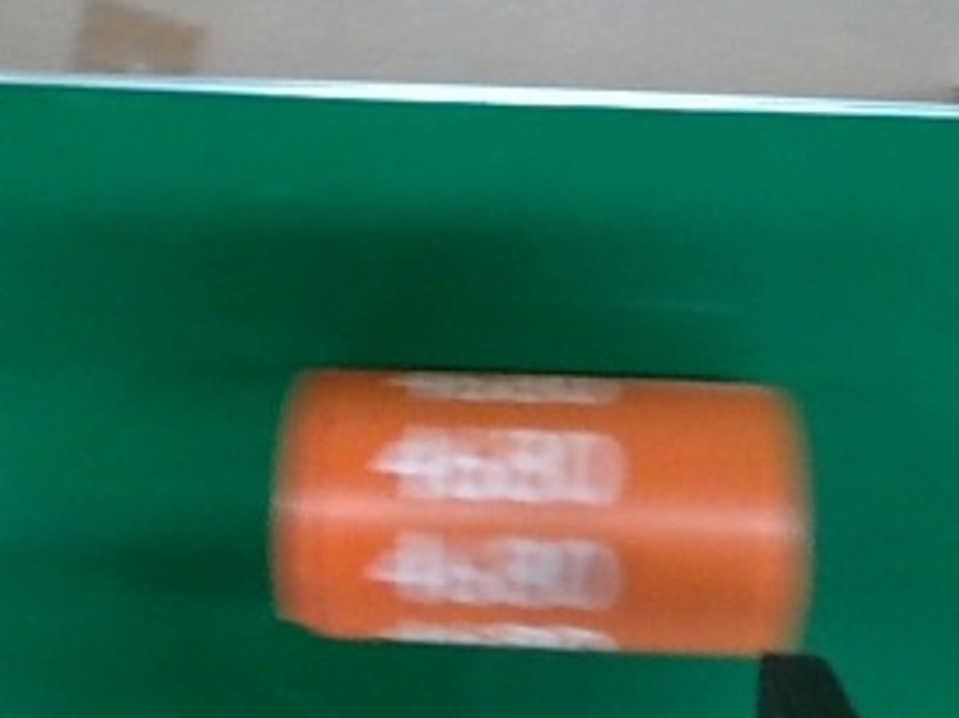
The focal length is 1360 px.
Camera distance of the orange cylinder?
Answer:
Around 19.5 cm.
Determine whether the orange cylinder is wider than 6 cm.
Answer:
No.
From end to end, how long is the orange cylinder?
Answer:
Around 7.8 cm.
